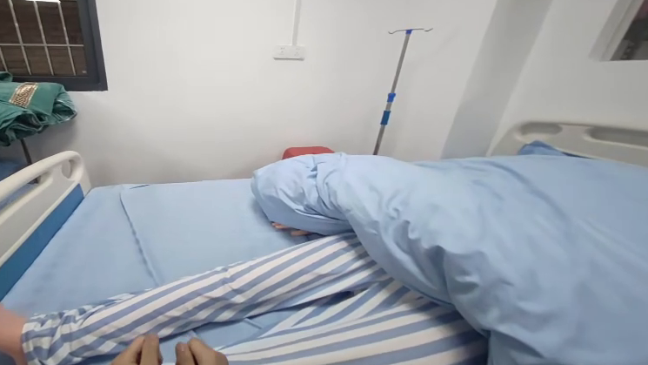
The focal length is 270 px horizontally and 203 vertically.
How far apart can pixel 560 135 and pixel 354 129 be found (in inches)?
34.76

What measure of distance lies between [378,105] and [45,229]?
170.1 cm

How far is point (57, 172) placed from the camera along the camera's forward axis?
637 millimetres

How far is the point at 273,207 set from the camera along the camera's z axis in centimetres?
85.3

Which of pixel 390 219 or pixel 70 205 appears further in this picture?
pixel 70 205

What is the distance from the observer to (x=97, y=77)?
997mm

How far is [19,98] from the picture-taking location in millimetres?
680

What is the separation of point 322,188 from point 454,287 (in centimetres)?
32.8

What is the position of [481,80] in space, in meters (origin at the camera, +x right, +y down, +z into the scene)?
(0.746, -0.674, 1.543)

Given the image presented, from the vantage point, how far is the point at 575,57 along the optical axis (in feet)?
4.990

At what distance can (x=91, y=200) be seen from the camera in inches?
32.89

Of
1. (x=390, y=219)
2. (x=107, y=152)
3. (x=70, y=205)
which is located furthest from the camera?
(x=107, y=152)

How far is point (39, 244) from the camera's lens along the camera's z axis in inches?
23.48

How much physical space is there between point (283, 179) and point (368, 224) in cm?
29.1

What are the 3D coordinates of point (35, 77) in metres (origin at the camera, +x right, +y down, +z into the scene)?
(-1.516, -0.704, 0.946)

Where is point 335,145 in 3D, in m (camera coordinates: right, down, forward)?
(0.081, -0.350, 2.054)

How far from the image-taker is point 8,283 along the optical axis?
49.6 cm

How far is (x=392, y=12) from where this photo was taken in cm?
126.1

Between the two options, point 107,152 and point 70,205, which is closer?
point 70,205

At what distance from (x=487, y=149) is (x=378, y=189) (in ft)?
4.997

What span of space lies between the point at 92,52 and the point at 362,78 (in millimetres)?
1437

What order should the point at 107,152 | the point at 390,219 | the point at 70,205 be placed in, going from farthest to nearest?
1. the point at 107,152
2. the point at 70,205
3. the point at 390,219
